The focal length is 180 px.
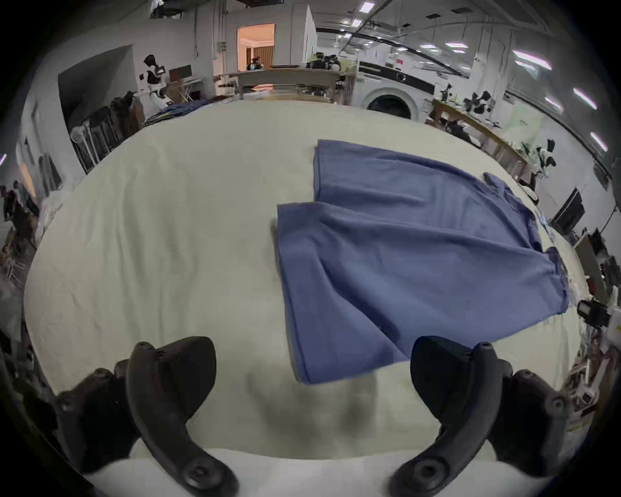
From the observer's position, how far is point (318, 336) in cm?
11.8

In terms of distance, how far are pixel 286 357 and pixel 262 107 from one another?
732 mm

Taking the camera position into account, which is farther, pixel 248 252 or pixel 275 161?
pixel 275 161

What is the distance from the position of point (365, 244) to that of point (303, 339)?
0.101 meters

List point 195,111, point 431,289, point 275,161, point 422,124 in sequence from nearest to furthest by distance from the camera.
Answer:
point 431,289 → point 275,161 → point 195,111 → point 422,124

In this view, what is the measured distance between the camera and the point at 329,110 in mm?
549

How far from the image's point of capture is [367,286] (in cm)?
14.2

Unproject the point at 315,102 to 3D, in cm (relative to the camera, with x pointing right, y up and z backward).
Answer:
(1.9, 66.0, -65.7)

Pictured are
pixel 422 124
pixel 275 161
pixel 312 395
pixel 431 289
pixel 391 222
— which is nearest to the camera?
pixel 312 395

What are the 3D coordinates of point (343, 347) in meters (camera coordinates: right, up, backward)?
(0.022, -0.067, -0.114)

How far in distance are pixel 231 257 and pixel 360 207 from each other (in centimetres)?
14.3

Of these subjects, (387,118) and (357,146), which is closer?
(357,146)

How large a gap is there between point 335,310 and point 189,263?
0.133m

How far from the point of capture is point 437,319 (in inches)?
4.96

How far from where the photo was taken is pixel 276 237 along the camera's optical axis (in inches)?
6.66

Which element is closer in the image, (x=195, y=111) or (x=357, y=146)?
(x=357, y=146)

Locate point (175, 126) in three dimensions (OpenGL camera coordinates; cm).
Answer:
(-45.4, 41.2, -41.3)

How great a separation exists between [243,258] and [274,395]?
11.1 centimetres

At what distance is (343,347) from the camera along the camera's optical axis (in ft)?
0.373

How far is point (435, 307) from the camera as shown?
0.441ft

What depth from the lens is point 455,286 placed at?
0.150 metres

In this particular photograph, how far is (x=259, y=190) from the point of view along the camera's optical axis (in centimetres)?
20.9
